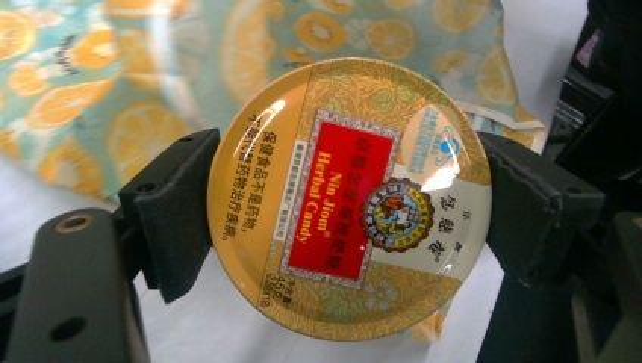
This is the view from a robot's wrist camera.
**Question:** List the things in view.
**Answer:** Round candy tin, black gripper jaws, orange-patterned fabric or bag, white surface

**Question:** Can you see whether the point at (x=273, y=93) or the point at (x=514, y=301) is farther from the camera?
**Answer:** the point at (x=514, y=301)

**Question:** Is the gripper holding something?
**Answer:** Yes, there is an object held between its jaws.

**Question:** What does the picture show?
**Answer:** A black gripper holds a round gold Nin Jiom Herbal Candy tin above a white surface, with an orange-slice-patterned material behind it.

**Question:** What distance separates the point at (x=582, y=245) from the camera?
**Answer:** ~62 millimetres

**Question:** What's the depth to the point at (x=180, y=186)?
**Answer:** ~70 millimetres

